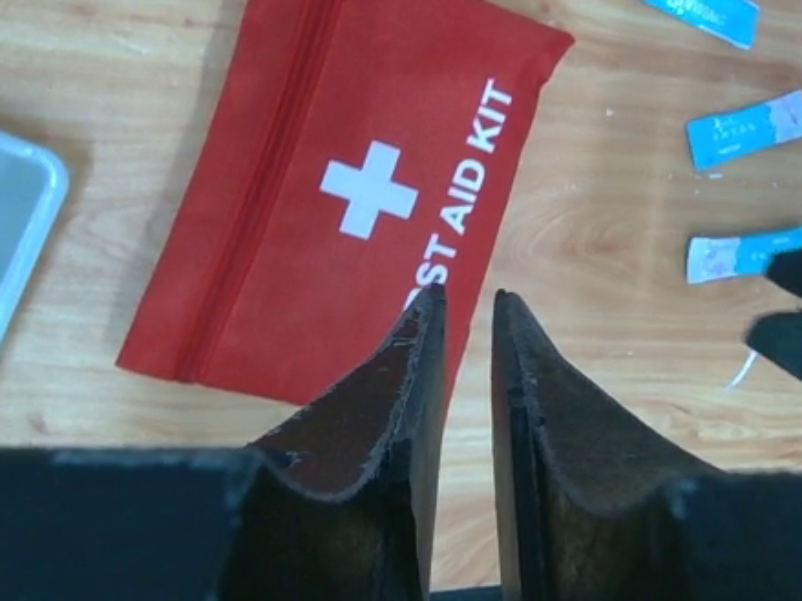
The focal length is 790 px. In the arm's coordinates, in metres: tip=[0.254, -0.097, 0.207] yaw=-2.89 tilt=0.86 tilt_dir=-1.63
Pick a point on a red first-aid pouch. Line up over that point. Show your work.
Red first-aid pouch: at (349, 185)
Where the gripper would land: (327, 226)
Gap right in the picture ≈ 0.008 m
Gap up in the picture ≈ 0.015 m
Picture right, in the arm's axes = (cos(yaw), sin(yaw)) = (cos(-2.89), sin(-2.89)) = (-0.969, -0.249)
Picture up, in the arm's axes = (-sin(yaw), cos(yaw)) = (0.249, -0.969)
Move = gap right × picture right + gap up × picture up = 0.008 × (-0.969, -0.249) + 0.015 × (0.249, -0.969) = (-0.004, -0.017) m
New position = tip + move = (0.254, -0.097) + (-0.004, -0.017) = (0.250, -0.114) m
Distance to move = √((-0.004)² + (-0.017)²) = 0.017 m
Lined up before the move (within 0.02 m)? 0.017 < 0.02, so yes
